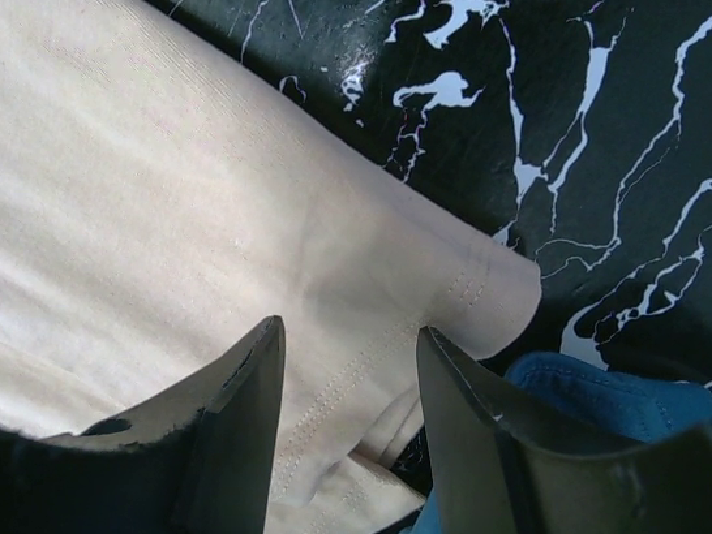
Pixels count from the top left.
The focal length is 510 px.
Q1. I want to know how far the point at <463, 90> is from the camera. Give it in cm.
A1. Its depth is about 14.2cm.

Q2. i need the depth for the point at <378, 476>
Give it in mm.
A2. Approximately 193mm.

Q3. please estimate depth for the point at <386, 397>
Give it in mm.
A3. About 181mm.

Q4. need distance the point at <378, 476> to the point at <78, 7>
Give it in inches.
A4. Estimated: 7.1in.

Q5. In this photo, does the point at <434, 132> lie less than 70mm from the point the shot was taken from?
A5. no

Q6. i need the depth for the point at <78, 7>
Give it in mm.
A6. Somewhere near 135mm.

